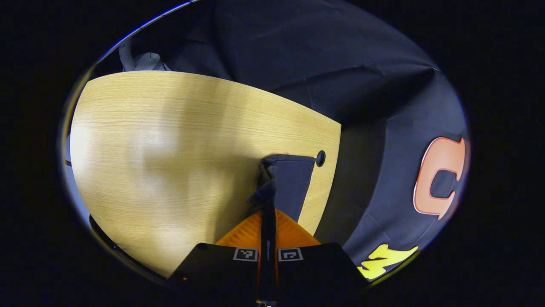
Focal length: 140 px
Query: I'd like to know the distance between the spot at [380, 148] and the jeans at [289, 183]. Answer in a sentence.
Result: In the real scene, the spot at [380, 148] and the jeans at [289, 183] are separated by 31.7cm, point to point.
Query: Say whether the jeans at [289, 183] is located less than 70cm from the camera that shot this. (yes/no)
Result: yes
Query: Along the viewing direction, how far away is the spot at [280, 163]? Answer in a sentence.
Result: The camera sees the spot at [280, 163] at a depth of 28.6cm.
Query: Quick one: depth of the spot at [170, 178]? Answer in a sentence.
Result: In camera coordinates, the spot at [170, 178] has a depth of 16.5cm.
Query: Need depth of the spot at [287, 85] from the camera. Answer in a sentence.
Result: The spot at [287, 85] appears at a camera distance of 49.2cm.
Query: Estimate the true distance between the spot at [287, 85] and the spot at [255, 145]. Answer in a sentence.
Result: Going straight from the spot at [287, 85] to the spot at [255, 145] covers 40.3cm.
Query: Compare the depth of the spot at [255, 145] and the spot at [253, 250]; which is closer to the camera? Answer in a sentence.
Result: For the spot at [255, 145] versus the spot at [253, 250], closer to the camera is the spot at [253, 250].
